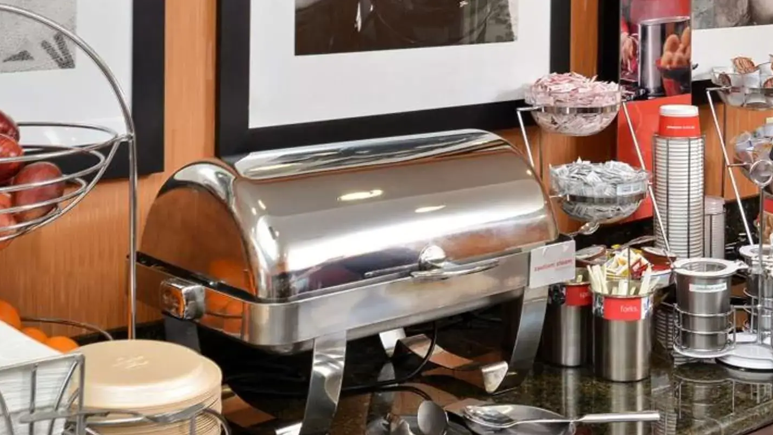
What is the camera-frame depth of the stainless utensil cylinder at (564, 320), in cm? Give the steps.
Edges: (569, 282), (565, 367)
Physical span across the view ≈ 13.7 cm
Span in pixels = √((569 − 565)² + (367 − 282)²) = 85 px
Focal length ≈ 1330 px
Depth = focal length × physical span ÷ span in pixels = 1330 × 13.7 ÷ 85 = 214.4 cm
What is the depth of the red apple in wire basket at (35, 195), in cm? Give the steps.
Edges: (35, 161), (35, 220)
Physical span across the view ≈ 7.4 cm
Span in pixels = 220 − 161 = 59 px
Depth = focal length × physical span ÷ span in pixels = 1330 × 7.4 ÷ 59 = 166.8 cm
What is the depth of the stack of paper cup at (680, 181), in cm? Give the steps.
Edges: (678, 103), (678, 259)
Physical span across the view ≈ 29.7 cm
Span in pixels = 259 − 103 = 156 px
Depth = focal length × physical span ÷ span in pixels = 1330 × 29.7 ÷ 156 = 253.2 cm
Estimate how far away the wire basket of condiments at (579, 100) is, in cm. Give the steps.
Edges: (525, 95), (617, 113)
Physical span across the view ≈ 17.6 cm
Span in pixels = √((617 − 525)² + (113 − 95)²) = 94 px
Depth = focal length × physical span ÷ span in pixels = 1330 × 17.6 ÷ 94 = 249.0 cm
